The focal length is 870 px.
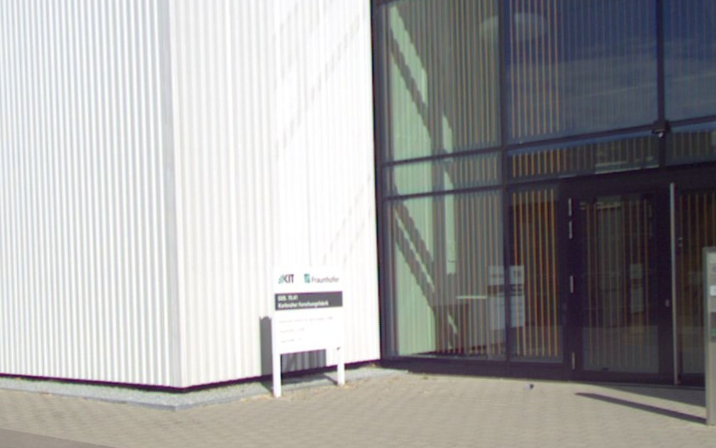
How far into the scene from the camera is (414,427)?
7820 mm

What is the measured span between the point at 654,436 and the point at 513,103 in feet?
18.4

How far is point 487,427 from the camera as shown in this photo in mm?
7711

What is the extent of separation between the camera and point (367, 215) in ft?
42.5

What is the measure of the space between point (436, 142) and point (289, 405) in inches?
252

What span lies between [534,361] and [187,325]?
20.0 ft

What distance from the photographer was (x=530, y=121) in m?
11.6

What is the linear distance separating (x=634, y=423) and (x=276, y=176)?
5.69 m

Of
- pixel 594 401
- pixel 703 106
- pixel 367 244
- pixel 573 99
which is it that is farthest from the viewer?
pixel 367 244

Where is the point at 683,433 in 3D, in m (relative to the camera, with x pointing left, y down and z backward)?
(-2.67, 1.68, -7.15)

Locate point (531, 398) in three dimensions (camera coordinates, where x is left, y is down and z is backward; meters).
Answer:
(-1.87, 1.83, -9.34)

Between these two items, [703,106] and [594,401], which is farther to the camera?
[703,106]

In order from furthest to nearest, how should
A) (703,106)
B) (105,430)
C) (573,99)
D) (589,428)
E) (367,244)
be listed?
(367,244) → (573,99) → (703,106) → (105,430) → (589,428)

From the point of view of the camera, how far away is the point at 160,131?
10.3 m

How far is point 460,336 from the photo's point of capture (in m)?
14.8

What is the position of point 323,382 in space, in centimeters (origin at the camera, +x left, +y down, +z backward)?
(47, 202, -1131)

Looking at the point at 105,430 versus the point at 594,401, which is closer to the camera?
the point at 105,430

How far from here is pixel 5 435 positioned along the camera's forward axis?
320 inches

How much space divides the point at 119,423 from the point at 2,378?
5.20 meters

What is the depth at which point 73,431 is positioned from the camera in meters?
8.12

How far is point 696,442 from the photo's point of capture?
682 centimetres

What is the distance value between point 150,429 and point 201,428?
484mm

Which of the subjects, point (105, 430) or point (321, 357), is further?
point (321, 357)
